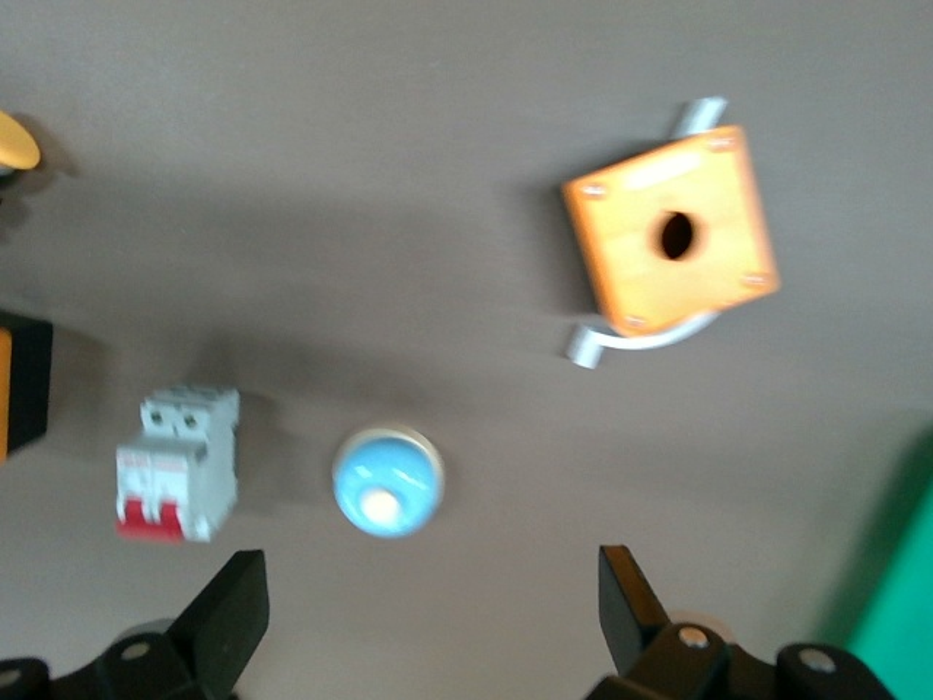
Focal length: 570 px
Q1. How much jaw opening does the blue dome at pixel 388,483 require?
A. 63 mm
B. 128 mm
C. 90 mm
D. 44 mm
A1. A. 63 mm

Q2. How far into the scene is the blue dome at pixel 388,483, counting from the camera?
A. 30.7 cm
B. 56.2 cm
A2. A. 30.7 cm

